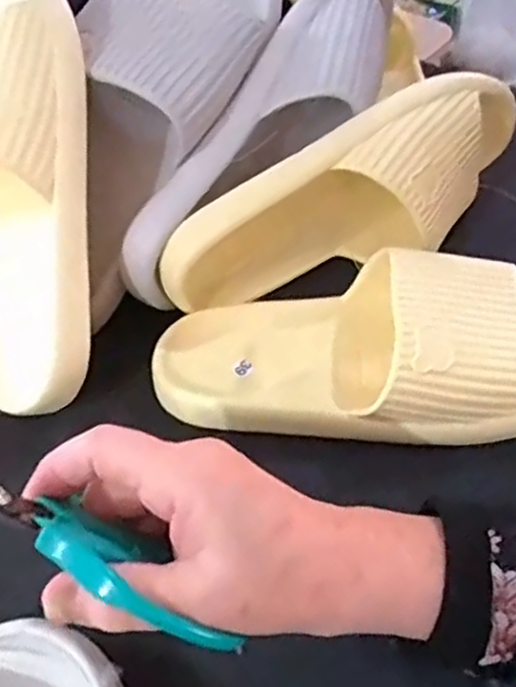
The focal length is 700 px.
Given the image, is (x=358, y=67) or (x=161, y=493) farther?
(x=358, y=67)

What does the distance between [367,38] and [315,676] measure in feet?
1.166

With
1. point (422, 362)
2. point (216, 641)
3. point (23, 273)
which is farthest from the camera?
point (23, 273)

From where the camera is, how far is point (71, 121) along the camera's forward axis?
1.214 ft

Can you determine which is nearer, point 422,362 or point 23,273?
point 422,362

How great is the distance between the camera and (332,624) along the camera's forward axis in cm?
25.2

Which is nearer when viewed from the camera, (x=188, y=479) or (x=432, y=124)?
(x=188, y=479)

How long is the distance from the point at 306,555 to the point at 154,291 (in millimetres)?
213

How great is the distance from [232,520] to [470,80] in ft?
0.999

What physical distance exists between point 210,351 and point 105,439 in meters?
0.154

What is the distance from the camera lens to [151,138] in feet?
1.476

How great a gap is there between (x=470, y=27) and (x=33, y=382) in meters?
0.711

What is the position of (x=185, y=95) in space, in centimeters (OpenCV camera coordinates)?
(-4.0, -13.5, 37.9)

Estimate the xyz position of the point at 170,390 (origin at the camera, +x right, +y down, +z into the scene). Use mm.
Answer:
(-49, 26, 392)

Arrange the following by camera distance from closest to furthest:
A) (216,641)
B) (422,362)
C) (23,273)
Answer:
(216,641) < (422,362) < (23,273)

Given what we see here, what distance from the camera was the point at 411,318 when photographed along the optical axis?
35.9cm

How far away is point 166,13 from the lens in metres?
0.397

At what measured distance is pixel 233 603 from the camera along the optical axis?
246 millimetres

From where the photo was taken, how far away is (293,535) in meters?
0.255

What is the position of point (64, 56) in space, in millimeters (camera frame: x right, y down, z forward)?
(-102, -152, 368)

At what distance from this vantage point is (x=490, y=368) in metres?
0.355

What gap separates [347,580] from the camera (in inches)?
10.00

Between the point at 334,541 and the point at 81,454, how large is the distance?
9.9cm
